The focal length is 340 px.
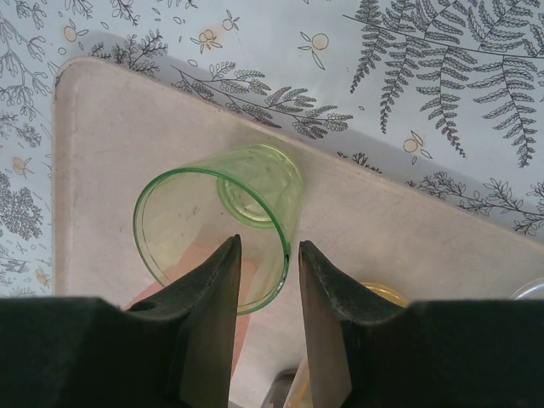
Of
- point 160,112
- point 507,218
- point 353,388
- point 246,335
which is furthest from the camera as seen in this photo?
point 246,335

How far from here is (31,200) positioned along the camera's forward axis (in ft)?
0.93

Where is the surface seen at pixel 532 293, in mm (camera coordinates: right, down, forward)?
(150, 53, 191)

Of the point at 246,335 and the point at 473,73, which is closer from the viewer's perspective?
the point at 473,73

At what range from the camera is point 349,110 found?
18.3 cm

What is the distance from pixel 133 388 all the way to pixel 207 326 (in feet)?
0.10

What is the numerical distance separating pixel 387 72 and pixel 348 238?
99 mm

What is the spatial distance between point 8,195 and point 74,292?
0.340ft

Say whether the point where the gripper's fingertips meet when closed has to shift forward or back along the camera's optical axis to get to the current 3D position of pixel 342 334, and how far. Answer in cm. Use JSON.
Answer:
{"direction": "back", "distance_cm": 9.4}

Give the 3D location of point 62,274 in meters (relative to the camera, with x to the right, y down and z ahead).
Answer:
(-0.193, 0.066, 0.303)

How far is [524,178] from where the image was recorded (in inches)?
6.81

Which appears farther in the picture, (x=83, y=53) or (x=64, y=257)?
(x=64, y=257)

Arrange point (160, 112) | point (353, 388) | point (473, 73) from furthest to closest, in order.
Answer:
point (160, 112)
point (473, 73)
point (353, 388)

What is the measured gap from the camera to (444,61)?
0.16 meters

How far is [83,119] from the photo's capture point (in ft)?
0.76

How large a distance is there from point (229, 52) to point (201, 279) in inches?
5.61

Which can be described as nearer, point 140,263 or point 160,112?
point 160,112

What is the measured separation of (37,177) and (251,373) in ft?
0.80

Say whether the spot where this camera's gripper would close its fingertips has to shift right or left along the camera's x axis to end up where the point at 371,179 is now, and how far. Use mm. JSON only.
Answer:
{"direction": "right", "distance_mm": 58}

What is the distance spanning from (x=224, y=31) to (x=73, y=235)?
0.21 metres

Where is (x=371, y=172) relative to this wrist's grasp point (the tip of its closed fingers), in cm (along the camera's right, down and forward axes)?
(5.6, -3.6, 3.8)

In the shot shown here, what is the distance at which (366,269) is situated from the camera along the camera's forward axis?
21.6cm

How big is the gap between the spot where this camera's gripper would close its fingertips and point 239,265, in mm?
20

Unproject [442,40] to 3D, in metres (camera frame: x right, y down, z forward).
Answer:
(0.081, -0.078, 0.159)

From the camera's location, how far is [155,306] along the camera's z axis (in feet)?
0.24

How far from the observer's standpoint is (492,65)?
0.16m

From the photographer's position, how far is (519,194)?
0.18m
